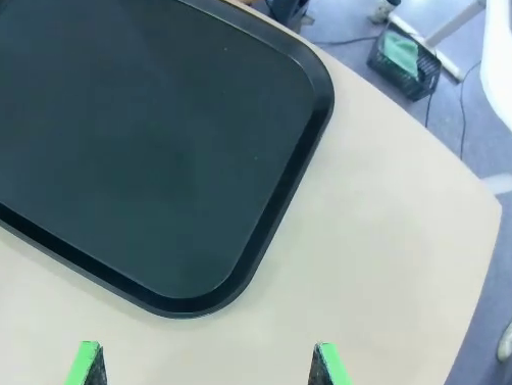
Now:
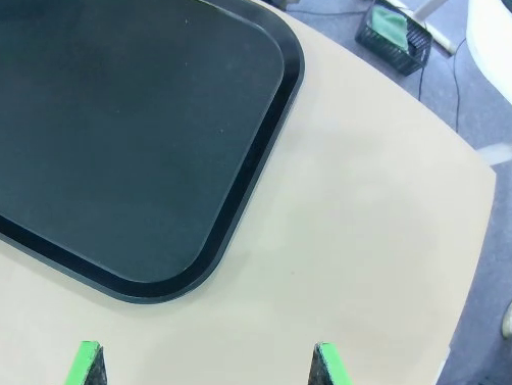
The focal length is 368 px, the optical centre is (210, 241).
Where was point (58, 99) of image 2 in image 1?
[98, 115]
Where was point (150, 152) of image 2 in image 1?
[187, 174]
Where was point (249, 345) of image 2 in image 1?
[271, 361]
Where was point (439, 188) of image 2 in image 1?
[449, 218]
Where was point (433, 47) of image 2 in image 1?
[442, 74]
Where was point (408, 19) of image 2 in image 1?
[419, 46]
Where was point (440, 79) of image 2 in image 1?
[447, 105]
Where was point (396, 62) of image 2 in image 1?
[405, 88]
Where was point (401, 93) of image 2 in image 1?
[419, 127]
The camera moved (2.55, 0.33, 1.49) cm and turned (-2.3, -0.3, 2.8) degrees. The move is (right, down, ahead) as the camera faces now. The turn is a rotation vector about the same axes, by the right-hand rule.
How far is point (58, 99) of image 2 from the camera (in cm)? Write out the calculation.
In image 1: (98, 115)
Lens distortion: too large to triangulate
Depth by eye ≈ 25.9 cm
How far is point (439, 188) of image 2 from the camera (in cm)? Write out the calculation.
In image 1: (449, 218)
Lens distortion: too large to triangulate
Depth by eye ≈ 30.5 cm
